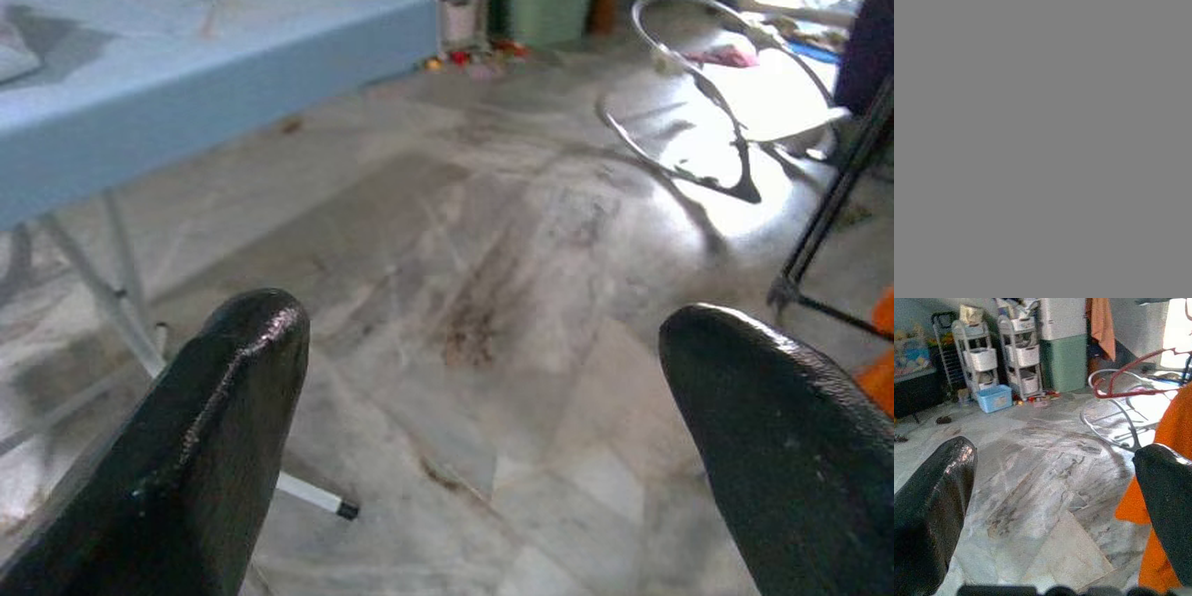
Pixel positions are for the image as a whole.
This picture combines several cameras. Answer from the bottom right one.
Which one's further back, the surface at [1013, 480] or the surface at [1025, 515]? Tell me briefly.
The surface at [1013, 480], by depth.
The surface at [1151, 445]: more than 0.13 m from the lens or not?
no
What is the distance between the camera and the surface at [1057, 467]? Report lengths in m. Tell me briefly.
About 1.44 m.
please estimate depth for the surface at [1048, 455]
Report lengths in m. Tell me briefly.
Somewhere near 1.55 m.
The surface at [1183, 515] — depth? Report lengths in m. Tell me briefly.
Depth: 0.07 m.
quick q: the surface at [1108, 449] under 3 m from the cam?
yes
